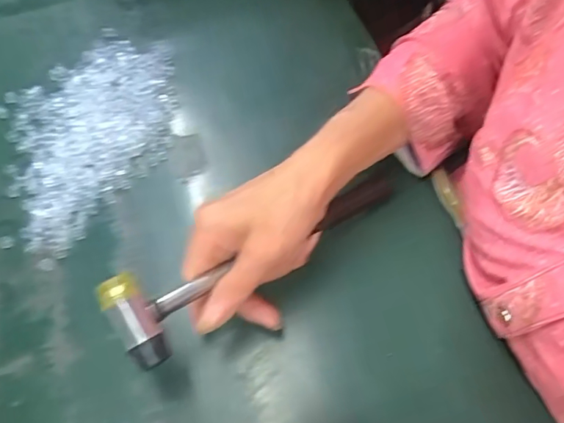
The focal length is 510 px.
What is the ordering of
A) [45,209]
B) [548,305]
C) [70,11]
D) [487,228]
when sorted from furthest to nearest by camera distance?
[70,11], [45,209], [487,228], [548,305]

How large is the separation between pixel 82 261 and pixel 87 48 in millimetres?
233

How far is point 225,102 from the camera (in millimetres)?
494

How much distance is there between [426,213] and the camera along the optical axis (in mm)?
417

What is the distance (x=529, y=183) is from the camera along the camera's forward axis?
304mm

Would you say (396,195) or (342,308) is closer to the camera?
(342,308)

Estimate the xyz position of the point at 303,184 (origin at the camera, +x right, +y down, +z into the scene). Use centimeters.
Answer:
(1.4, -1.7, 32.8)

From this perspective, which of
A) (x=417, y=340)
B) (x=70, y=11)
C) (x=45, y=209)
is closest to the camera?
(x=417, y=340)

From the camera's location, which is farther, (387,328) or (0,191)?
(0,191)

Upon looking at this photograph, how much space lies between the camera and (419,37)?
1.300 ft

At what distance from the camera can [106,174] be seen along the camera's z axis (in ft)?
1.46

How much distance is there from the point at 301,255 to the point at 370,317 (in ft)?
0.25

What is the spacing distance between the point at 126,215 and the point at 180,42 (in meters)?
0.20

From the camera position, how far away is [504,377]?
358mm

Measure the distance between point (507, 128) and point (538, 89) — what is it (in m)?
0.03

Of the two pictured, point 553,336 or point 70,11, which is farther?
point 70,11

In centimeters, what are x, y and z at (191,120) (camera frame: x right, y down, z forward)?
(-8.6, -8.6, 47.9)

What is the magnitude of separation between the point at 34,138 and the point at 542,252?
0.43 m

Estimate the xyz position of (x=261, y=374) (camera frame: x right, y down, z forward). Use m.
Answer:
(-0.015, 0.119, 0.368)

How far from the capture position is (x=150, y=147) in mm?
460

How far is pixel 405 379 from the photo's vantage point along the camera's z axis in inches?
14.43

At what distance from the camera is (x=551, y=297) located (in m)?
0.29

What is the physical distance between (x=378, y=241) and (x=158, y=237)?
0.18 m
